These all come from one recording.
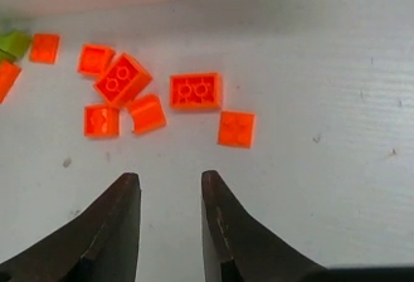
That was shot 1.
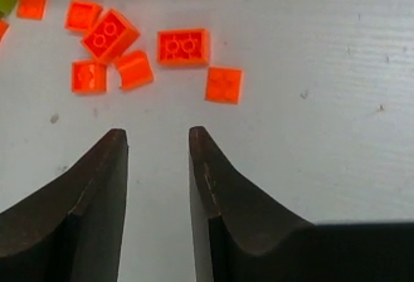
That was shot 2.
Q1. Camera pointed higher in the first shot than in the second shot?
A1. yes

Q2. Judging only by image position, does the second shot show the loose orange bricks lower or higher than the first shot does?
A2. higher

